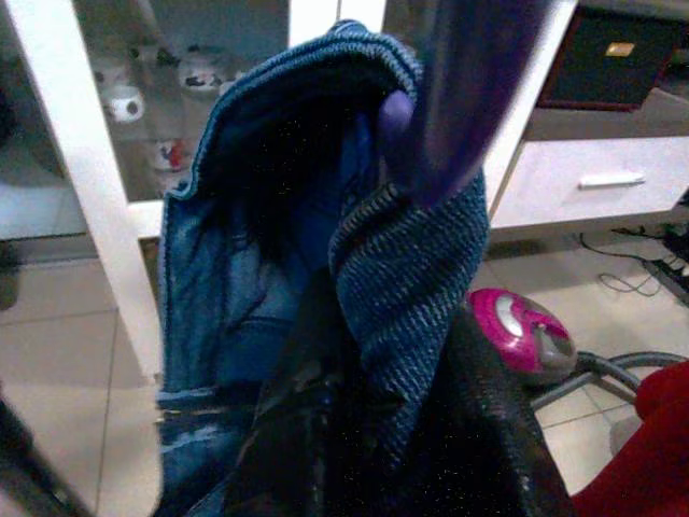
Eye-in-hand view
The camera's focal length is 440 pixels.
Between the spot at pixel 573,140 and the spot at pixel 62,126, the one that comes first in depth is the spot at pixel 62,126.
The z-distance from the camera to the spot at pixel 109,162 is 56.7 centimetres.
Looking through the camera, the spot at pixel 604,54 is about 70.8 centimetres away.
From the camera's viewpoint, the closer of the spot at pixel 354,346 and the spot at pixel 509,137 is the spot at pixel 354,346.
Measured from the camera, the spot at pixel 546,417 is 91.1 centimetres away.
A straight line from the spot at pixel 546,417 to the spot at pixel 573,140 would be 56.5 centimetres long.
